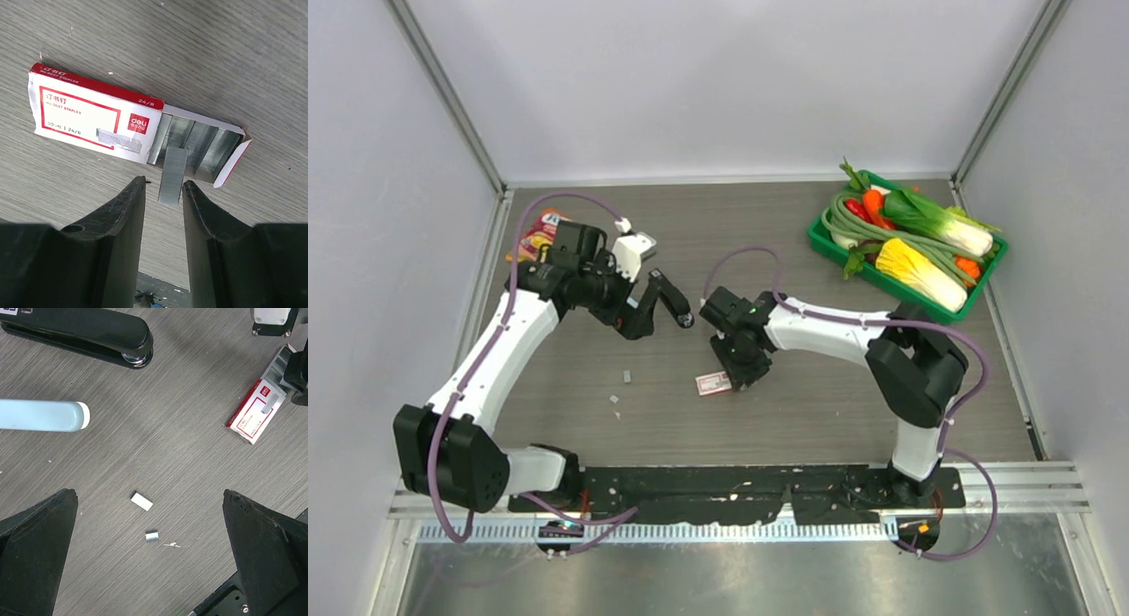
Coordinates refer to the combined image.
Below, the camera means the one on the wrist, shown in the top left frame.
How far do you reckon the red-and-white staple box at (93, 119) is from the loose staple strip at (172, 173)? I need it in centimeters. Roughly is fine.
5 cm

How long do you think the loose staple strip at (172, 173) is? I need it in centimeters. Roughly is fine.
3 cm

